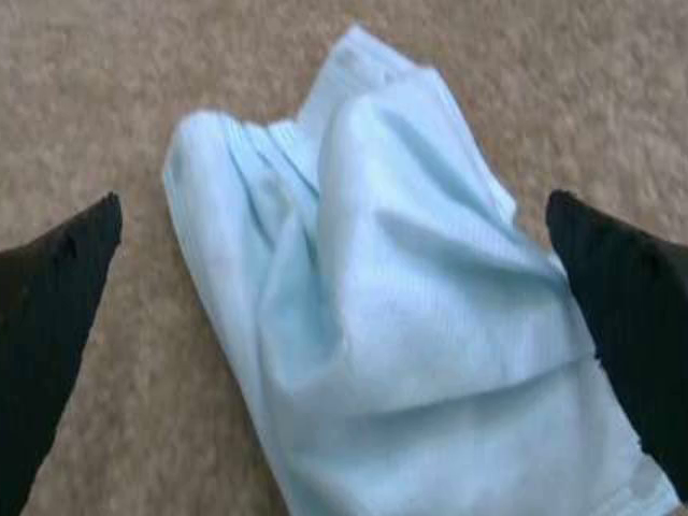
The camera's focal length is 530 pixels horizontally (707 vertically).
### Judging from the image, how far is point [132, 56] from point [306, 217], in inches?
approx. 4.2 in

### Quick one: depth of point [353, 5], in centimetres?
approx. 21.3 cm

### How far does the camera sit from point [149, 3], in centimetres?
approx. 20.9 cm

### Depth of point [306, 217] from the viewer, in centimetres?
approx. 13.1 cm

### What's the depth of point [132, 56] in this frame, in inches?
approx. 7.6 in

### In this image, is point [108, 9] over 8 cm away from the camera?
yes

